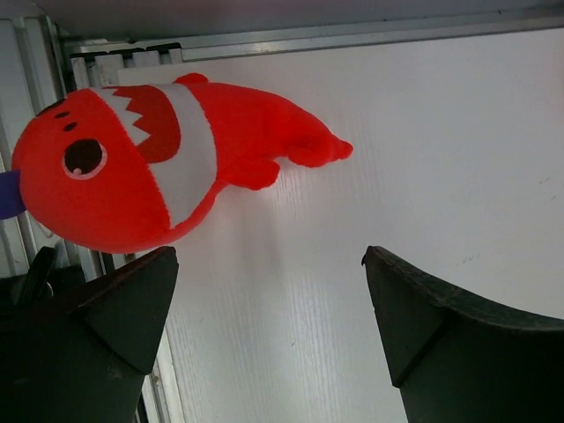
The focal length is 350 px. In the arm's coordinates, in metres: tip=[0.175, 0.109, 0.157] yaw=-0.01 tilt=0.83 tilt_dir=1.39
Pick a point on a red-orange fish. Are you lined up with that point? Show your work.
Red-orange fish: at (151, 162)
Where the gripper would land if it went straight down: (246, 222)
Error right in the picture ~ -0.058 m
Error up in the picture ~ 0.043 m
Picture right, in the arm's axes = (cos(yaw), sin(yaw)) = (cos(-0.01), sin(-0.01)) = (1.000, -0.010)
Picture up, in the arm's axes = (-sin(yaw), cos(yaw)) = (0.010, 1.000)
Move = error right * picture right + error up * picture up = -0.058 * (1.000, -0.010) + 0.043 * (0.010, 1.000) = (-0.058, 0.044) m
Goal = tip + move = (0.175, 0.109) + (-0.058, 0.044) = (0.117, 0.153) m
Length of the move = sqrt((-0.058)**2 + 0.044**2) = 0.073 m
Lined up (within 0.02 m)? 0.073 >= 0.02, so no
